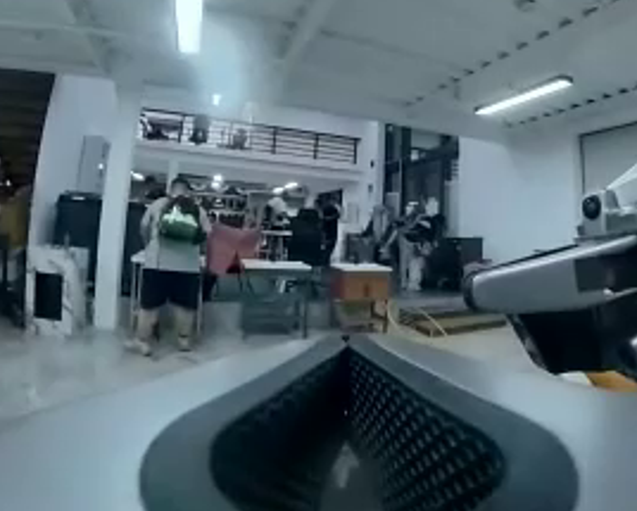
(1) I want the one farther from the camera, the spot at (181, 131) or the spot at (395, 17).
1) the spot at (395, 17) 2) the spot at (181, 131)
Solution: 2
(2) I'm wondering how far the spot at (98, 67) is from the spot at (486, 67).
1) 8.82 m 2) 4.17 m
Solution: 2
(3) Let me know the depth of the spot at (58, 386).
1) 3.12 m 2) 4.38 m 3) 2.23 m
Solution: 3
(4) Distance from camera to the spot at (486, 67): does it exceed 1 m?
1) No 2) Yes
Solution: 2
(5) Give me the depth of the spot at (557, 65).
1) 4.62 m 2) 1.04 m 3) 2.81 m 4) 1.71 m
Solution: 3
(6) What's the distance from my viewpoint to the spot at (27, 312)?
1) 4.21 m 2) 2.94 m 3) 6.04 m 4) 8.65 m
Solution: 2
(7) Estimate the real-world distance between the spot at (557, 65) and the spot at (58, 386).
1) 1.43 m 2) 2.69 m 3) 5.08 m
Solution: 3
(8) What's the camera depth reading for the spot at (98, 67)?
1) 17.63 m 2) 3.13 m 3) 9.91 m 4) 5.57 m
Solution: 2
